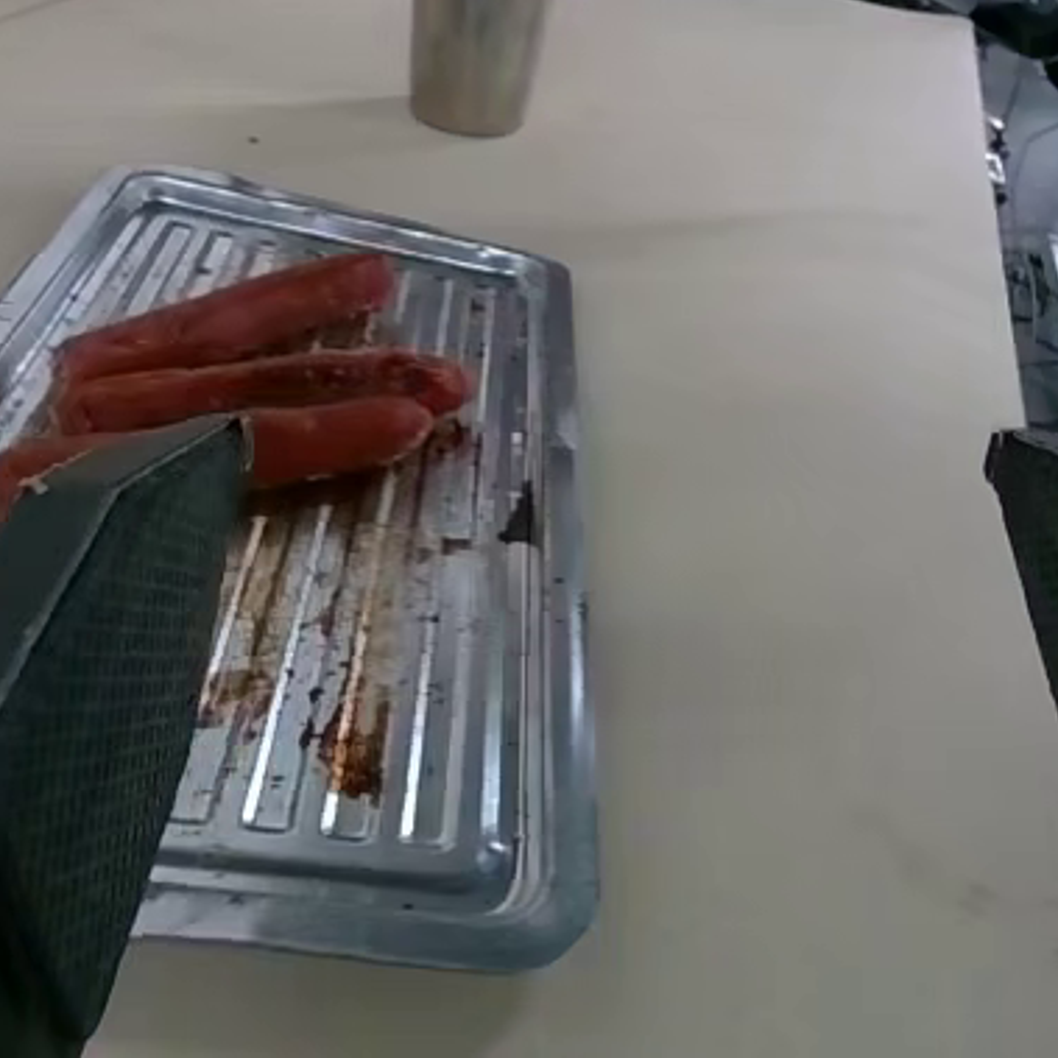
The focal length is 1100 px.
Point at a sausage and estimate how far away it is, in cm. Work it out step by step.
Position in the image: (149, 400)
Edges: (58, 399), (468, 378)
Span in pixels = √((468 − 58)² + (399 − 378)²) = 411 px
Physical span ≈ 8.8 cm
Depth = focal length × physical span ÷ span in pixels = 1100 × 8.8 ÷ 411 = 23.6 cm
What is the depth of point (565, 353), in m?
0.292
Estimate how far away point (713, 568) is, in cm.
23.6
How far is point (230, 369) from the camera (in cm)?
23.8
